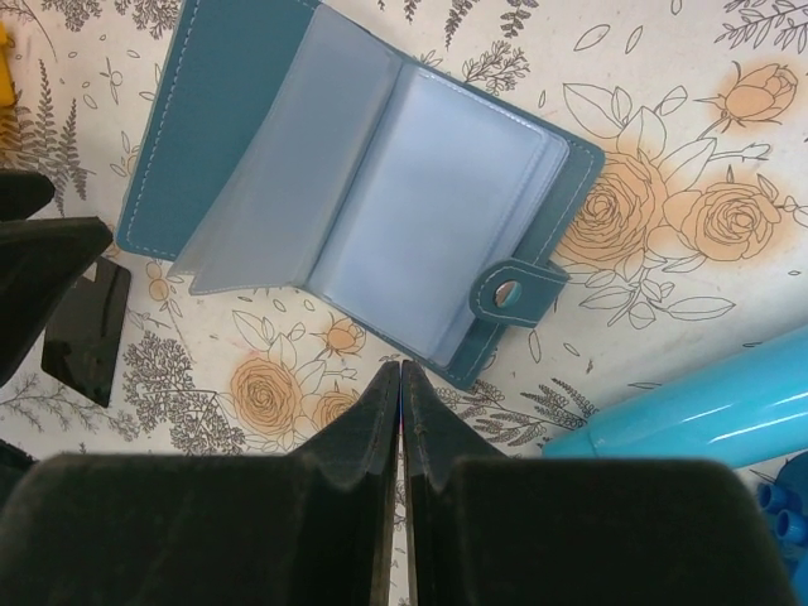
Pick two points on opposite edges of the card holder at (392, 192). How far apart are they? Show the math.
Physical span ≈ 11.7 cm
Edges: (249, 144), (551, 302)
Span in the image = √((551 − 249)² + (302 − 144)²) = 341 px
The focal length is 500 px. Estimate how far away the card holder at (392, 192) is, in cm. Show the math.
Depth = focal length × physical span / span in the image = 500 × 11.7 / 341 = 17.2 cm
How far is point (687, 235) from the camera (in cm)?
16.9
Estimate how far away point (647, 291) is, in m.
0.177
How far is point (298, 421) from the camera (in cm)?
23.7
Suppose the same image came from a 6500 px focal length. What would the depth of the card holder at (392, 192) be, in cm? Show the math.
Depth = focal length × physical span / span in the image = 6500 × 11.7 / 341 = 223.0 cm
